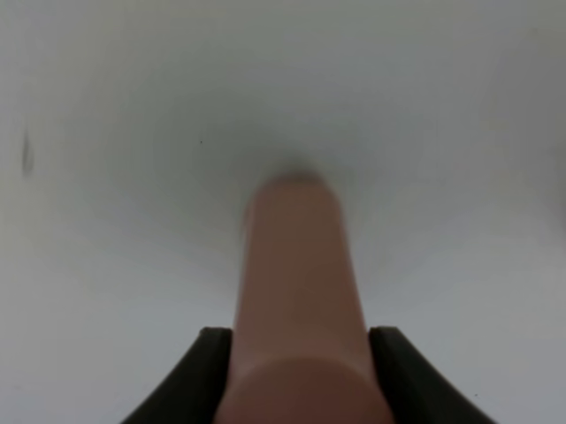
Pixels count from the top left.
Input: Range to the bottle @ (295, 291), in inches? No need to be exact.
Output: ~4 inches
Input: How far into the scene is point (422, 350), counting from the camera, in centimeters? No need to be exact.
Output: ~19 centimeters
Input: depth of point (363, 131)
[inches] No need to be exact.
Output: ~6 inches
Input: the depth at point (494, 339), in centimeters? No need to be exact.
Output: ~19 centimeters
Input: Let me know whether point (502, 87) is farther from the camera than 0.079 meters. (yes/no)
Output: Yes
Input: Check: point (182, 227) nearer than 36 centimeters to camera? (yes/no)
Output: Yes
